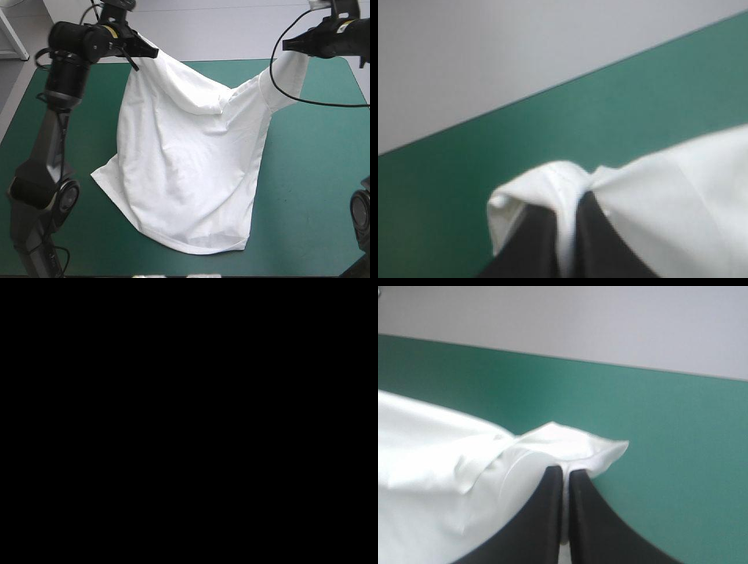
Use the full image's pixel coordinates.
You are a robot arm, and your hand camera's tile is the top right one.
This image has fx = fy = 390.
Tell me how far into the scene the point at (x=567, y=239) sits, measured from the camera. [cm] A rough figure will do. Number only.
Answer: 10
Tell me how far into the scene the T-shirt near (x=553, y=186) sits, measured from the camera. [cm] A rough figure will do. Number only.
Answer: 11
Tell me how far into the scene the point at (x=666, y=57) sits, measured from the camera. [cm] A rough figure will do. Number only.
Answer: 53
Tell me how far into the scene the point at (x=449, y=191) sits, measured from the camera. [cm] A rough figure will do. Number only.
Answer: 49
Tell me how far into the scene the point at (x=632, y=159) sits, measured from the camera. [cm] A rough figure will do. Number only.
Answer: 47
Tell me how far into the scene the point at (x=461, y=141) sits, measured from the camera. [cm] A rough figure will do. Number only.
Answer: 53
